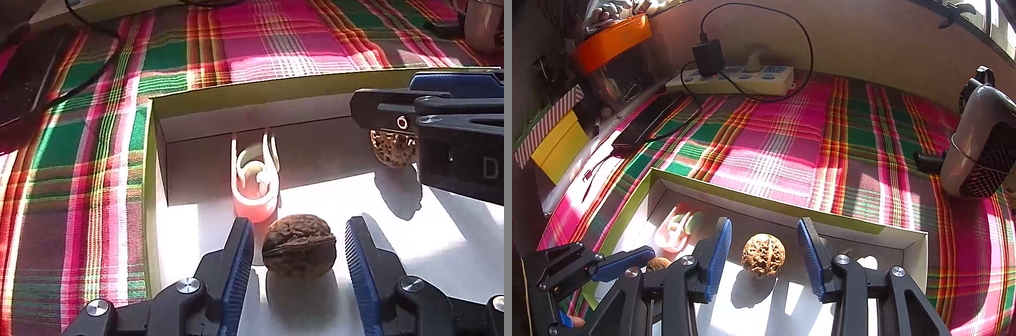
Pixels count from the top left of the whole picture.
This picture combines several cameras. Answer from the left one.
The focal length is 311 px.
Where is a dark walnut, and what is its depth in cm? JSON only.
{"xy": [299, 246], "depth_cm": 11.4}
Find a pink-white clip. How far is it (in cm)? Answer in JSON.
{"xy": [254, 181], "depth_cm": 13.9}
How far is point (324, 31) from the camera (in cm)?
27.0
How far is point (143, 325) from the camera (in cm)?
6.5
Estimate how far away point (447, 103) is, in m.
0.089
